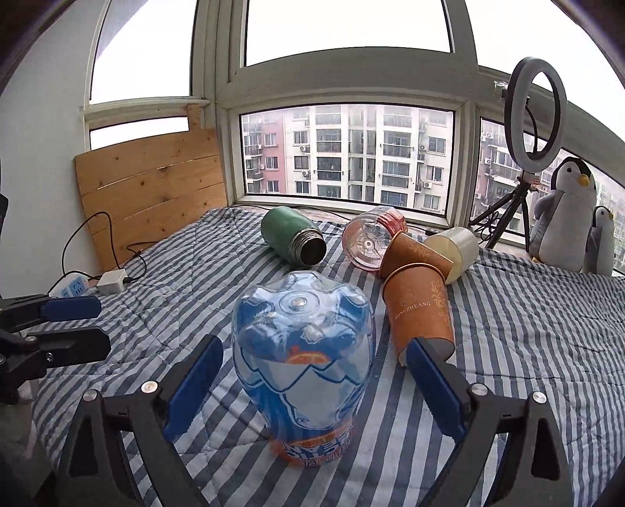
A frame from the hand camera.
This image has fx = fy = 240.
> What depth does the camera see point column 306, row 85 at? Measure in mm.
490 mm
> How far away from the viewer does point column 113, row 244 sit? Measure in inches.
16.0 in
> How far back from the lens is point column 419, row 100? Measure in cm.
43.3 cm
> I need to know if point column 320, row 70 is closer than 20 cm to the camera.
No
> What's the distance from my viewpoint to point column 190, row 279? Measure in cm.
34.9 cm
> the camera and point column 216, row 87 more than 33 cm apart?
Yes
